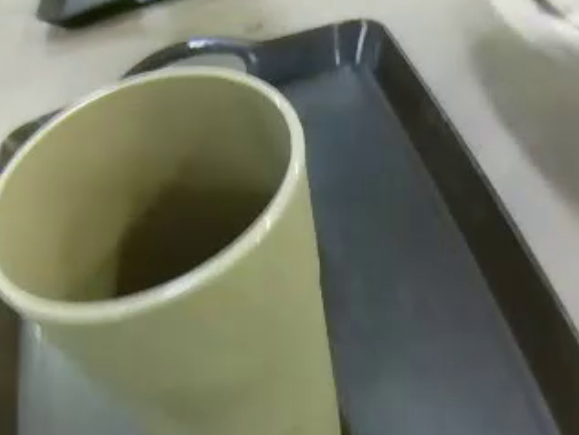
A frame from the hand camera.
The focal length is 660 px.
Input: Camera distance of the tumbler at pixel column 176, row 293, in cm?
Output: Roughly 13.6 cm.
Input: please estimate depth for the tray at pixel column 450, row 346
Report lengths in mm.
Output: Roughly 291 mm.
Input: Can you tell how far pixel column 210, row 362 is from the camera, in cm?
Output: Roughly 15.7 cm.
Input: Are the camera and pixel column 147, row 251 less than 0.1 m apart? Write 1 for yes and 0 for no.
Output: 0
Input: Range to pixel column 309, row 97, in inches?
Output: Roughly 17.4 in.
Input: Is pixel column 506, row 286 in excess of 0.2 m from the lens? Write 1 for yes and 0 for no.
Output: 1
